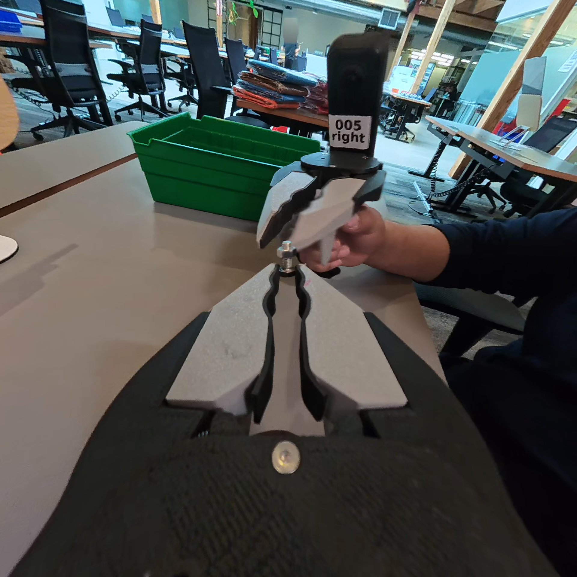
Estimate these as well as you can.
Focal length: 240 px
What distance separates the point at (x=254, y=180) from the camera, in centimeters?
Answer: 36.6
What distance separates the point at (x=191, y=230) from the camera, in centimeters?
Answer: 37.6
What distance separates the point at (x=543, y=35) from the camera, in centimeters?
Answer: 279.7
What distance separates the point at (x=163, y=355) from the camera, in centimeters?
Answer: 7.7
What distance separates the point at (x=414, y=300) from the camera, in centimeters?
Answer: 34.2
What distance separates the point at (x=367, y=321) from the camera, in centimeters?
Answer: 9.1
